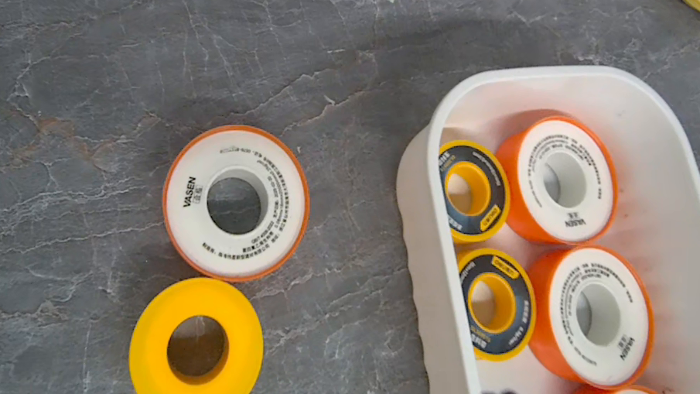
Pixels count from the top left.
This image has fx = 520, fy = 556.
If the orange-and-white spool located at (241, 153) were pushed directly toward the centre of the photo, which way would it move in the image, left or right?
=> Right
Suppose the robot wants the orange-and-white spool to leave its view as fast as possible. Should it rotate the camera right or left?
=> Right
